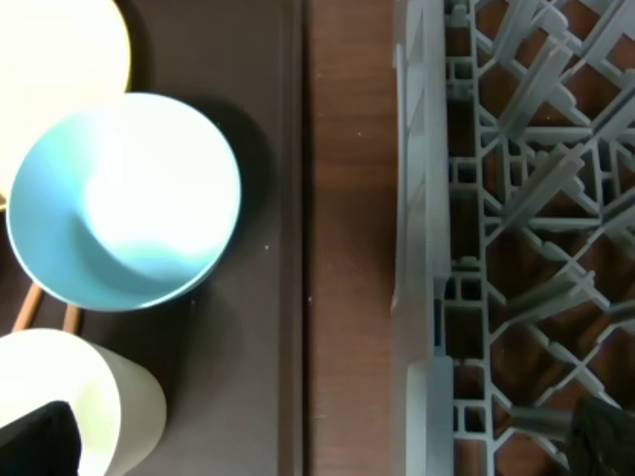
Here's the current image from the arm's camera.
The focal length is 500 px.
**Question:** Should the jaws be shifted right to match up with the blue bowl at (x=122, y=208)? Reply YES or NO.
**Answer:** NO

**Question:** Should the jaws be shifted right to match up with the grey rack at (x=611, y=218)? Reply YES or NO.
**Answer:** YES

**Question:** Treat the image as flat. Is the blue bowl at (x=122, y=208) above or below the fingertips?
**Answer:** above

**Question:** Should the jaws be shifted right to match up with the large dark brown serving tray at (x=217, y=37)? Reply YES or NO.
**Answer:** NO

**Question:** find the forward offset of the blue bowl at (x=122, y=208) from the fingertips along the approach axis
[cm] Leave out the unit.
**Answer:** 20.5

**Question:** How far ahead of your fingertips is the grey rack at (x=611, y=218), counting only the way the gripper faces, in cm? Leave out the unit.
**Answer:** 17.4

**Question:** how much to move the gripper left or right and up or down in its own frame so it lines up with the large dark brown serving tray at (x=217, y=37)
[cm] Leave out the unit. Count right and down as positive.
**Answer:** (-6.6, -7.1)

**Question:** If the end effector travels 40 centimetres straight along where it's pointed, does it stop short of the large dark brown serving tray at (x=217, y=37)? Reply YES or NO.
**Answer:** NO

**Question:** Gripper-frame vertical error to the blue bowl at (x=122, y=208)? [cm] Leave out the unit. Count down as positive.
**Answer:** 2.1

